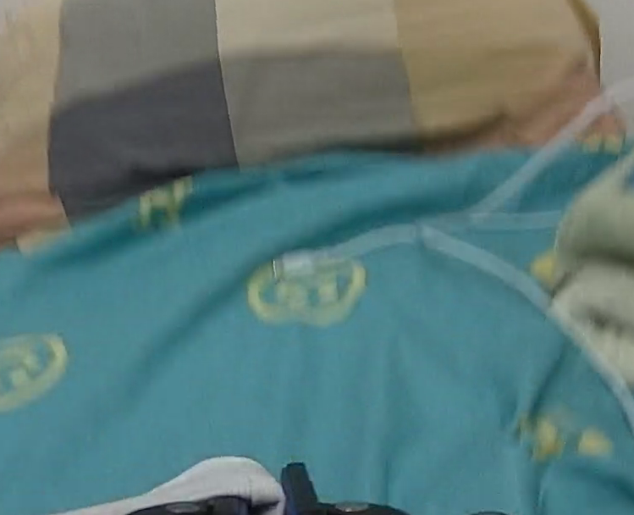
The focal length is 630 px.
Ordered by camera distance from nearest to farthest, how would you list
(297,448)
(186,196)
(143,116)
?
(297,448) → (186,196) → (143,116)

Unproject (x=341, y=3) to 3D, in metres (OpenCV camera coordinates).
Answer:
(0.028, -0.250, 0.585)

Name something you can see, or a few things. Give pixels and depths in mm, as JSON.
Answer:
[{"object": "teal sheet", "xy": [206, 354], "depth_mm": 323}]

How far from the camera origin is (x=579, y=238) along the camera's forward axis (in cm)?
37.1

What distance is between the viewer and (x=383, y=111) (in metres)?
0.553

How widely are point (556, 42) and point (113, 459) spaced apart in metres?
0.591

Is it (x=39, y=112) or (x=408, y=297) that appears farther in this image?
(x=39, y=112)

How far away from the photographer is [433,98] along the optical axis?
565 mm

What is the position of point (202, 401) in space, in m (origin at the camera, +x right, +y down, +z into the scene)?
(-0.053, 0.067, 0.287)

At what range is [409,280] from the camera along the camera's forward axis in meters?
0.370

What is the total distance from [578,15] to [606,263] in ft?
1.583

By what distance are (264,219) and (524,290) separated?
185 millimetres

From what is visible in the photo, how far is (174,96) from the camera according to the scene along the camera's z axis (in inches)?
21.34

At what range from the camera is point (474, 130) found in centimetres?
56.1

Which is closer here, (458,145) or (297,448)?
(297,448)

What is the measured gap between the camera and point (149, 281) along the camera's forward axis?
0.395 m

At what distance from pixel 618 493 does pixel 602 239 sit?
182mm

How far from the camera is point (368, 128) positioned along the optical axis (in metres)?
0.546
